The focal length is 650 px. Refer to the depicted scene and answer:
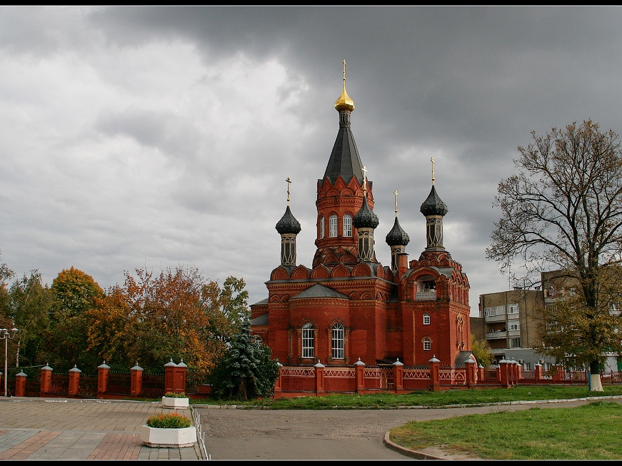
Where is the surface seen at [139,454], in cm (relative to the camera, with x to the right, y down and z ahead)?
(-296, 383, 1130)

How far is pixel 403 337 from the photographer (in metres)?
38.6

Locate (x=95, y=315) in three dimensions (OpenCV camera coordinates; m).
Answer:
(-10.65, 4.09, 32.32)

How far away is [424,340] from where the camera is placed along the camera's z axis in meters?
38.3

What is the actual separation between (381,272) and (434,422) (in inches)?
951

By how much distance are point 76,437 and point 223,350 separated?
60.5ft

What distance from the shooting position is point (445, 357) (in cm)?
3740

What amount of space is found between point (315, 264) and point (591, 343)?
21078mm

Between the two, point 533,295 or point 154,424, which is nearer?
point 154,424

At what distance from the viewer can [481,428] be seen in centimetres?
1415

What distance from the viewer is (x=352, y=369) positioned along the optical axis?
34.1m

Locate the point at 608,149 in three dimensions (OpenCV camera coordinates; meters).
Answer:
(11.60, -3.26, 25.49)

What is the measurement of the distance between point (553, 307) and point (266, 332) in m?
19.1

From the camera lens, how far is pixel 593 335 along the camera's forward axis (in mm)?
24806

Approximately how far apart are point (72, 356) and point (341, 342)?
1509cm

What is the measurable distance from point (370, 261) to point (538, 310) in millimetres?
14970

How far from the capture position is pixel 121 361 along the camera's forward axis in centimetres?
3179

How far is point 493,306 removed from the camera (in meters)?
67.1

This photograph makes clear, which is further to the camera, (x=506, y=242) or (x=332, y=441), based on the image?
(x=506, y=242)

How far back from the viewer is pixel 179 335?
29644mm

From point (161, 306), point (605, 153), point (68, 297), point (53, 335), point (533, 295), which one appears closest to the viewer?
point (605, 153)

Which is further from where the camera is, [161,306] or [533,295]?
[533,295]

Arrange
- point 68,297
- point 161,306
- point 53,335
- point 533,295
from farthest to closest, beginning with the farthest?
point 533,295 > point 68,297 > point 53,335 > point 161,306
